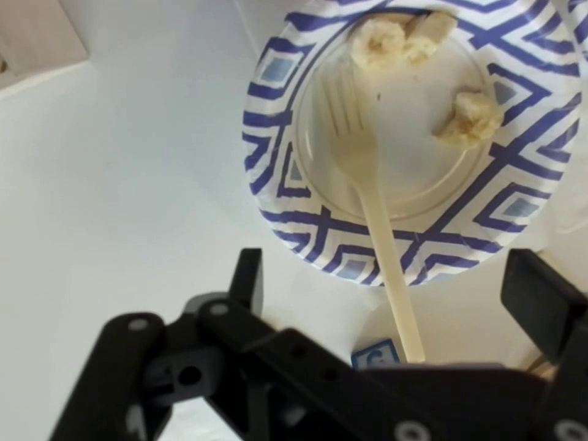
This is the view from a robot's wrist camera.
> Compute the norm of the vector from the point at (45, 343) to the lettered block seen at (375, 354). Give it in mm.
They're about 200 millimeters apart.
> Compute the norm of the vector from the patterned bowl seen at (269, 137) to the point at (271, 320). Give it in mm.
They're about 123 millimeters apart.
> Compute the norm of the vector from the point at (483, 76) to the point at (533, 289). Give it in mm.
They're about 120 millimeters apart.
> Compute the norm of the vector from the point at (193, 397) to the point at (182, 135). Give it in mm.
They're about 142 millimeters apart.
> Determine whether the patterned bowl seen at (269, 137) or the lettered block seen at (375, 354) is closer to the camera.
the patterned bowl
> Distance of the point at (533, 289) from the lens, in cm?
Roughly 14.0 centimeters.
